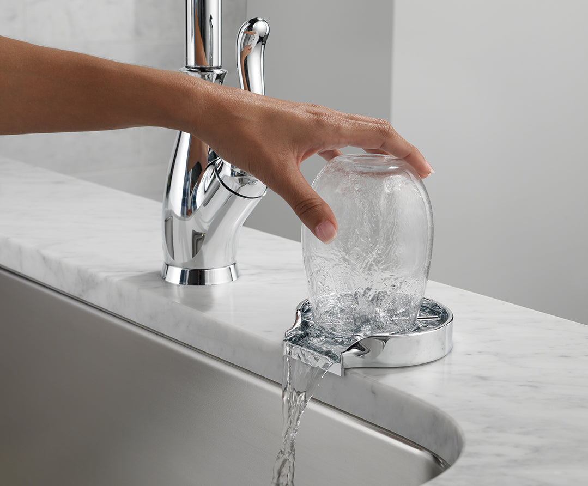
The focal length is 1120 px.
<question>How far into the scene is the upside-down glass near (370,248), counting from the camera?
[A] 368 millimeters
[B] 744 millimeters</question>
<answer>B</answer>
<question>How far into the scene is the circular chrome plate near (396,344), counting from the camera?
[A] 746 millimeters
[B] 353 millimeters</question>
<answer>A</answer>
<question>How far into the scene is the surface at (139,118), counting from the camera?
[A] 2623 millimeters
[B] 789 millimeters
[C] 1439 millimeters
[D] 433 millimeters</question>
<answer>B</answer>
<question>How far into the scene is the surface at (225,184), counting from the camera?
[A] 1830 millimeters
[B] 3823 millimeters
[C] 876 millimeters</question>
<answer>C</answer>
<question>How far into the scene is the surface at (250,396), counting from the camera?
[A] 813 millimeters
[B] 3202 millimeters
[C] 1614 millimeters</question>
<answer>A</answer>
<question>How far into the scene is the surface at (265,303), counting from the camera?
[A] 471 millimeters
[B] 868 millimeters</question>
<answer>B</answer>
